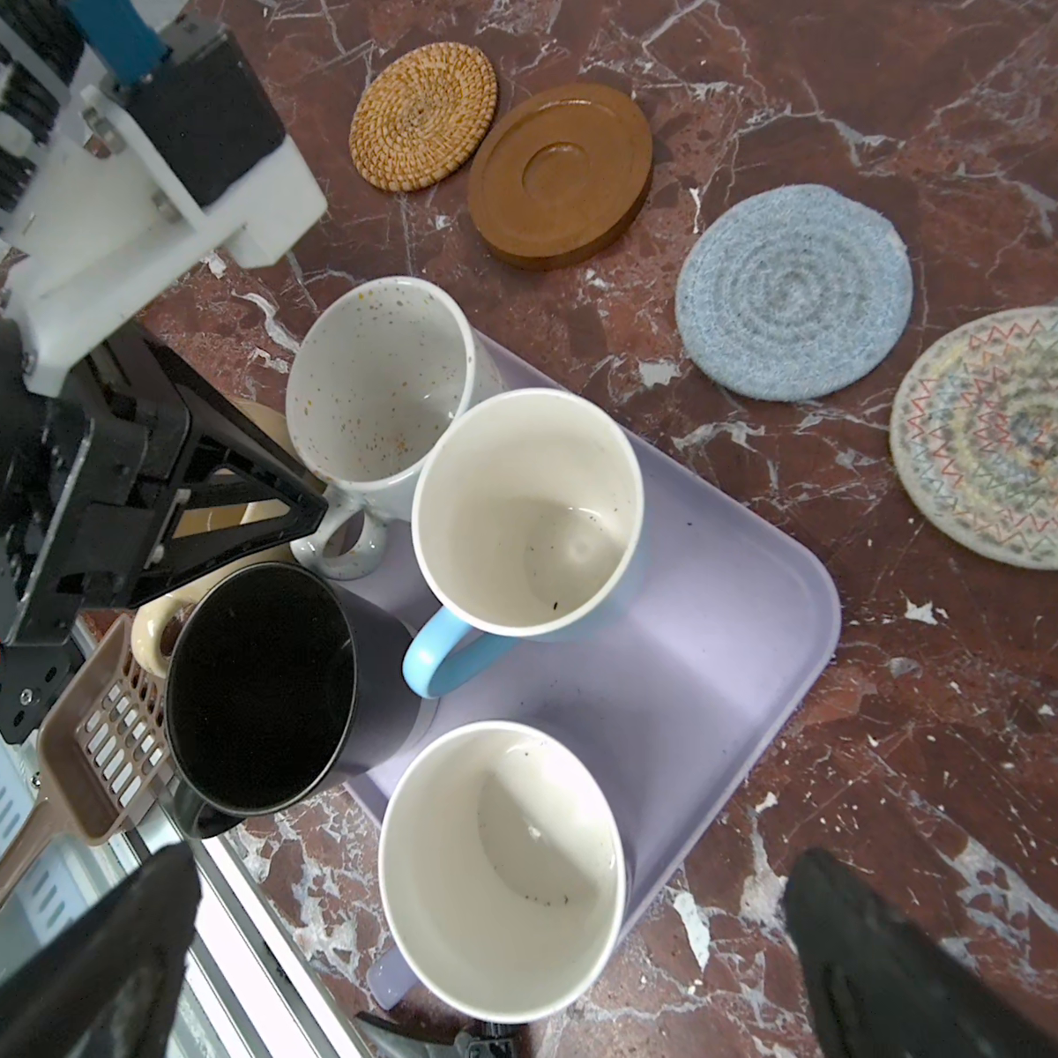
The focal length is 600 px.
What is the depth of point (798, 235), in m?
0.30
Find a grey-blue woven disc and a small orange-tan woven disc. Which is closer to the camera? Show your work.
Grey-blue woven disc: at (796, 273), depth: about 29.5 cm
Small orange-tan woven disc: at (426, 108), depth: about 40.1 cm
Comparison: 29.5 < 40.1
Closer: grey-blue woven disc
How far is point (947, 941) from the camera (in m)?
0.23
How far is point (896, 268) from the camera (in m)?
0.28
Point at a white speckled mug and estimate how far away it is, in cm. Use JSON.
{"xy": [391, 372], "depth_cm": 30.1}
